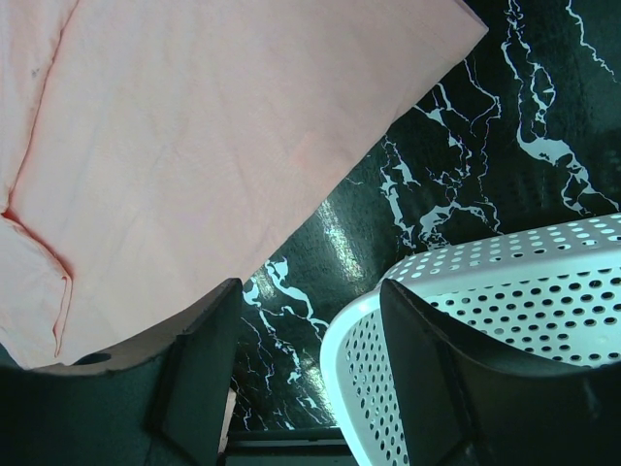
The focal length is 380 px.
**Question:** Is the white perforated plastic basket at (505, 291) less than 0.13 meters from the gripper's fingertips? Return a boolean.
**Answer:** False

